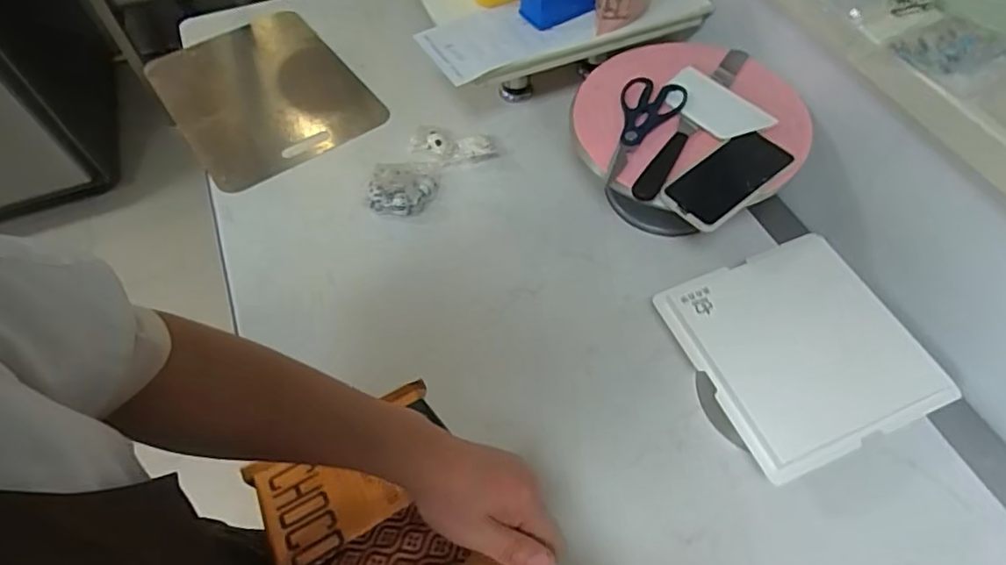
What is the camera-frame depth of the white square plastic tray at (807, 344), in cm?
67.7
